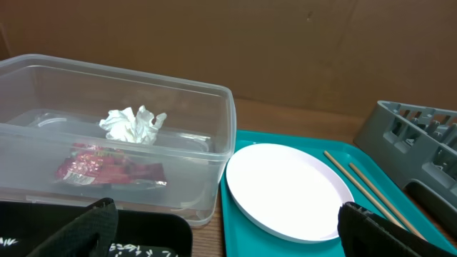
I'm aiming for the white plate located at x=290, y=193: left or right from here?
[a] left
[b] right
b
I'm aiming for the white tissue wad: left or right from here?
[a] right
[b] left
b
Given the gripper's current pointing direction, how far ahead of the fingertips is the white tissue wad?
[a] 44.9 centimeters
[b] 22.4 centimeters
b
Teleop check — nudging the hand 25 centimeters forward, would it still be short of the white plate?
[a] No
[b] Yes
a
